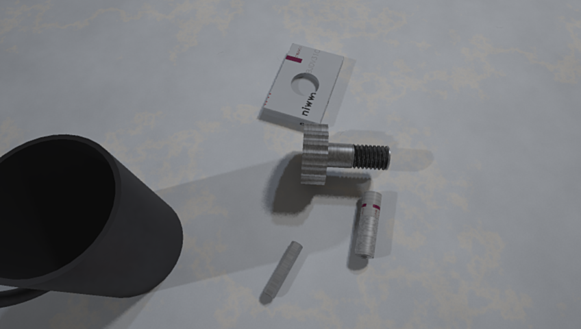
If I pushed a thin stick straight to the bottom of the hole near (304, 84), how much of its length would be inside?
0.5 centimetres.
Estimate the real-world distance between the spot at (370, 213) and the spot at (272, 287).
9.0 centimetres.
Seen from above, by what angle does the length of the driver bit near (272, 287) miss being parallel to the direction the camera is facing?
32°.
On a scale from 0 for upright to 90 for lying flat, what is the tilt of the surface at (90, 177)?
0°.
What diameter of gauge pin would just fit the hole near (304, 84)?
2.6 centimetres.
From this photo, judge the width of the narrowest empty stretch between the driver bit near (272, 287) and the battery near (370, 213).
3.9 centimetres.
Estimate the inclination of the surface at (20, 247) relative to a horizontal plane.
90°.
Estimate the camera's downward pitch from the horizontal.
66°.
